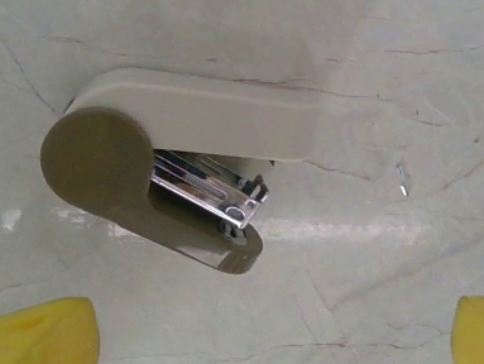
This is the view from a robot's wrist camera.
Question: Distance of the stapler at (177, 157) from the lens?
Answer: ~0.13 m

Question: Give me the depth of the tiny metal scrap at (402, 178).
Answer: ~0.16 m

Question: Looking at this photo, what's the depth of point (272, 156)?
Answer: ~0.14 m

Question: Can you tell me whether point (397, 343) or point (9, 79) is closer to the camera?
Answer: Point (9, 79)

Question: What's the depth to point (306, 211)?
Answer: ~0.16 m

Question: Give me the range from the camera to point (202, 245).
Answer: ~0.13 m

Question: Distance from camera: which is greater, point (163, 222) or point (79, 229)?
Answer: Point (79, 229)

